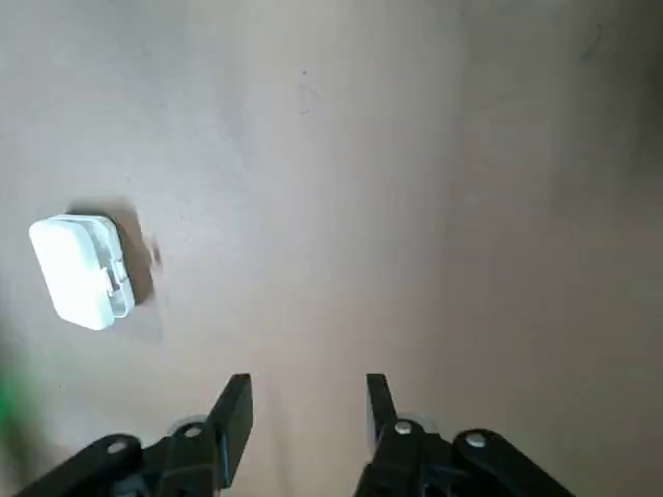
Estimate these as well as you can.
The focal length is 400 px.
The distance between the camera and the box at (80,272) comes out to 377 millimetres.
In this image, the depth of pixel (249,32) is roughly 302 millimetres.
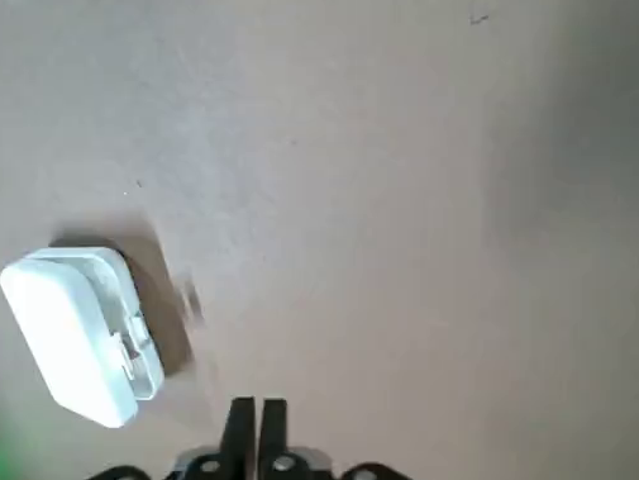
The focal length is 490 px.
The distance between the camera and pixel (215,223) comes out to 267 millimetres.
In this image, the depth of the box at (85,331) is roughly 270 millimetres.
